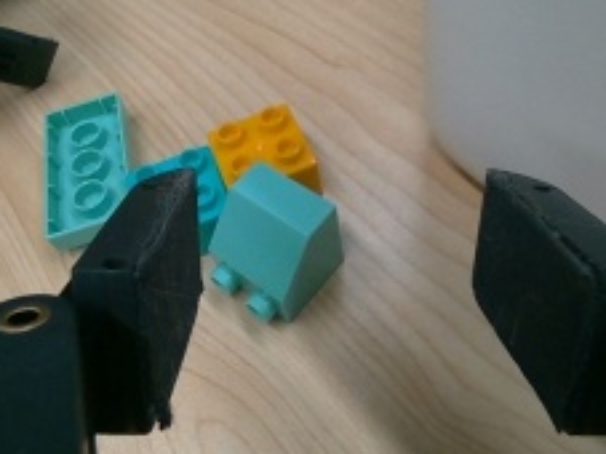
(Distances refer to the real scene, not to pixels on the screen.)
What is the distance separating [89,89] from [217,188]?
106 millimetres

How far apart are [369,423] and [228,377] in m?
0.044

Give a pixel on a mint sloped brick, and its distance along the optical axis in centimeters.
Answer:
(281, 239), 16.8 centimeters

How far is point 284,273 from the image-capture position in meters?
0.169

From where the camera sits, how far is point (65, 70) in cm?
26.9

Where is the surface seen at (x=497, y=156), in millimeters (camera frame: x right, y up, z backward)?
(58, 21, -172)

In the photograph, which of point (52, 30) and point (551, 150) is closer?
point (551, 150)

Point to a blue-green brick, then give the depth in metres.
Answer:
[212, 201], 0.187 metres

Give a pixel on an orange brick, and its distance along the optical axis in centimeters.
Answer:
[262,142], 20.1 centimeters

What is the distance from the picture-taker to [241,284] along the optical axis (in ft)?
0.633

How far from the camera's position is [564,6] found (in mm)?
117

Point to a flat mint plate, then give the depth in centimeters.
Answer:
(84, 172), 21.7 centimeters

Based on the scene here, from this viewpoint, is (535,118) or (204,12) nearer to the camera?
(535,118)

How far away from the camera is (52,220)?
20.4 cm

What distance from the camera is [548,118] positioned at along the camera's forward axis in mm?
143

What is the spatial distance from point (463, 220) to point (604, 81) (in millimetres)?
80

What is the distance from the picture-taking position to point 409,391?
16.8 cm

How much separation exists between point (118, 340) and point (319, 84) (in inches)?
7.29

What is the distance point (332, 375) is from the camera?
17.4 cm

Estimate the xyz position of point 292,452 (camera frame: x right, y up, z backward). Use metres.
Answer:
(-0.003, -0.062, -0.164)

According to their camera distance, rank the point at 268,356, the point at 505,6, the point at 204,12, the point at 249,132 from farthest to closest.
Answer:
the point at 204,12 > the point at 249,132 > the point at 268,356 > the point at 505,6
